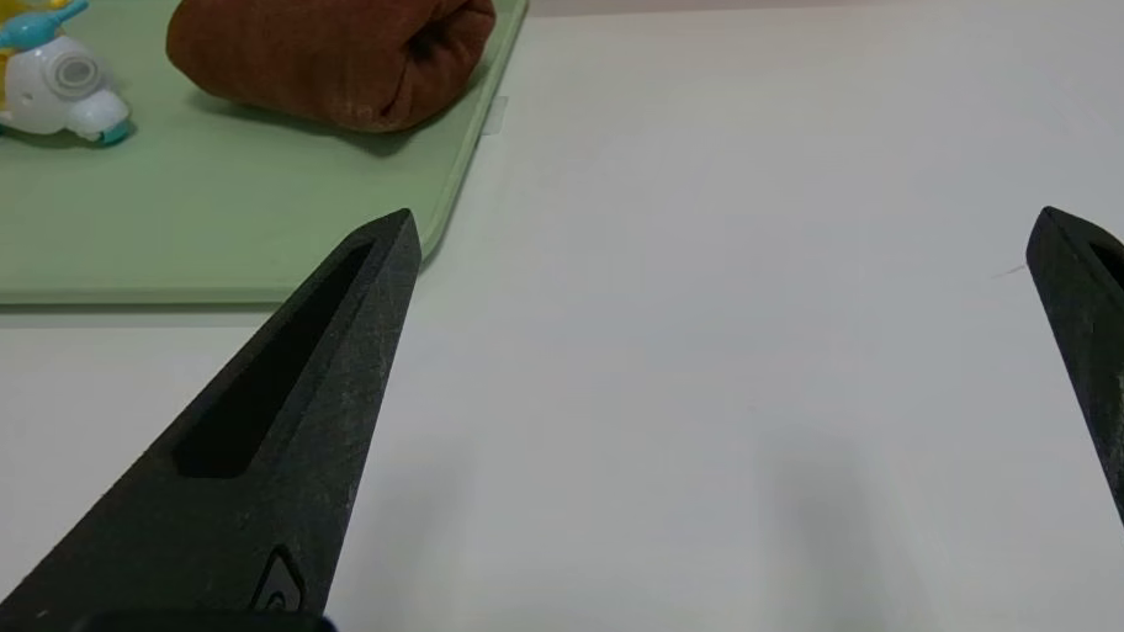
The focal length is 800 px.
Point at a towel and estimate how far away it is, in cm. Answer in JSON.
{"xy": [332, 38], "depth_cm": 30.6}
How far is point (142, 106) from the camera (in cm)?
37.3
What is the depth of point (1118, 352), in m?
0.094
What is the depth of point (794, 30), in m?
0.400
